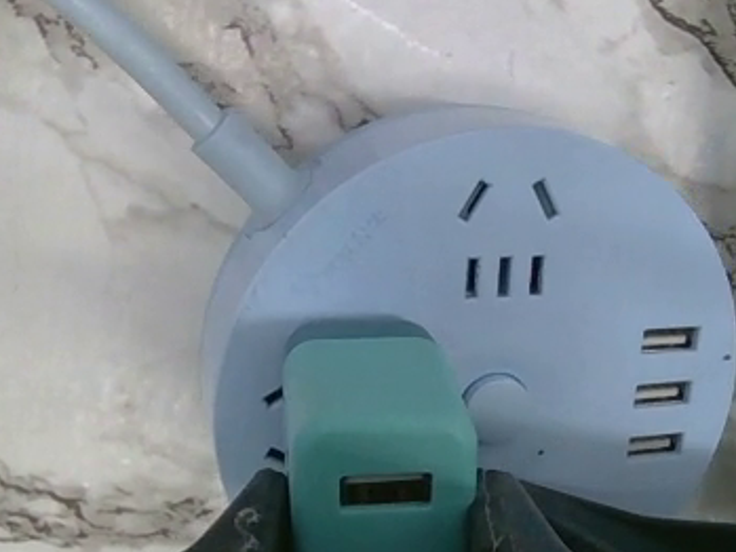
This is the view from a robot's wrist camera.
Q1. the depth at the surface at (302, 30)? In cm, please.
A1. The surface at (302, 30) lies at roughly 20.1 centimeters from the camera.

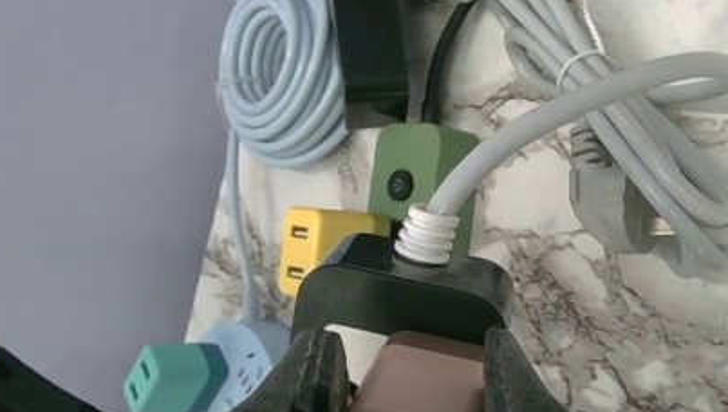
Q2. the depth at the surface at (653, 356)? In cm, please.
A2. The surface at (653, 356) lies at roughly 30.1 centimeters from the camera.

